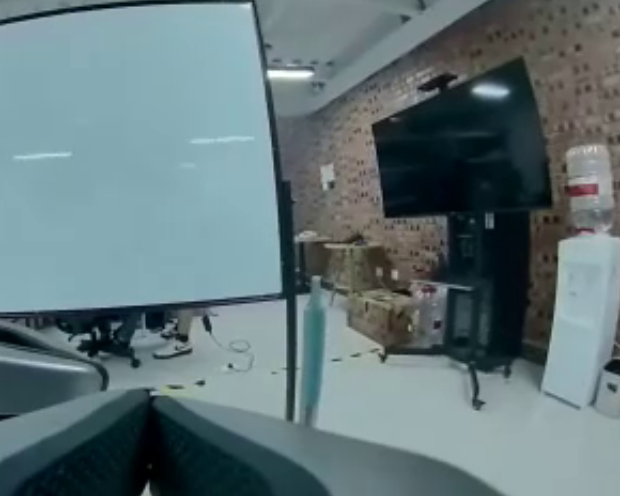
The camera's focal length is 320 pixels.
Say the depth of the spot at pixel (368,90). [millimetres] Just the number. 3529
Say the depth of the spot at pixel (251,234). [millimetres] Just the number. 889
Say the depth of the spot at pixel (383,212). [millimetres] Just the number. 2570
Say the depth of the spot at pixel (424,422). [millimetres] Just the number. 1703
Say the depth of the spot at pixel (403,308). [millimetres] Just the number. 2705
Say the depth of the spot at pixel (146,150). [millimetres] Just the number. 742
